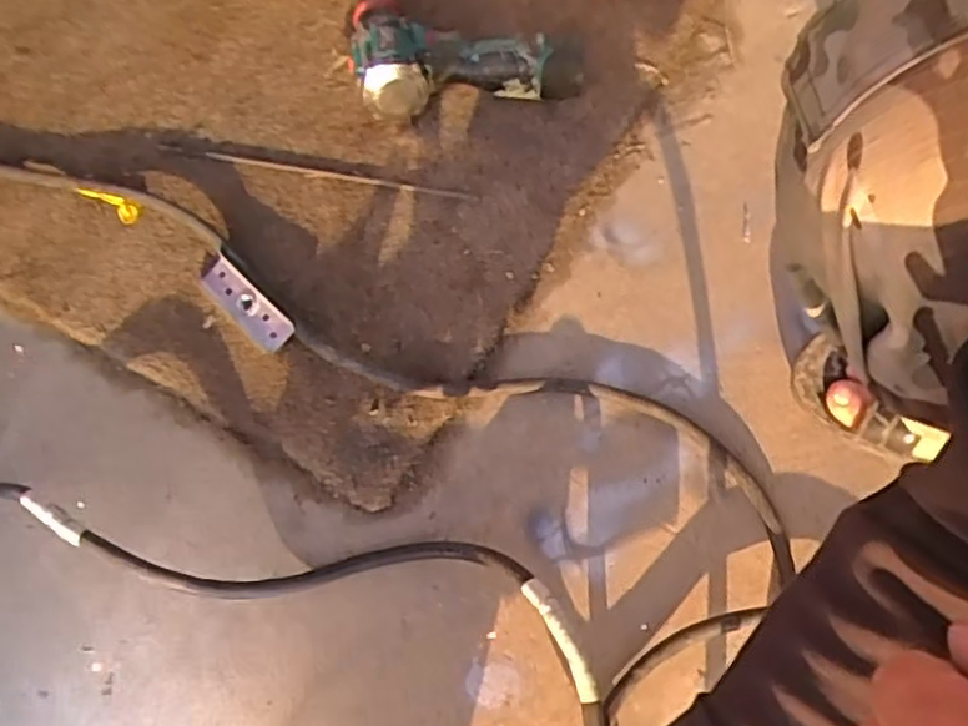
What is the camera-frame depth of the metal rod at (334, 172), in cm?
70.1
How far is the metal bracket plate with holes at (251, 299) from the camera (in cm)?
63.5
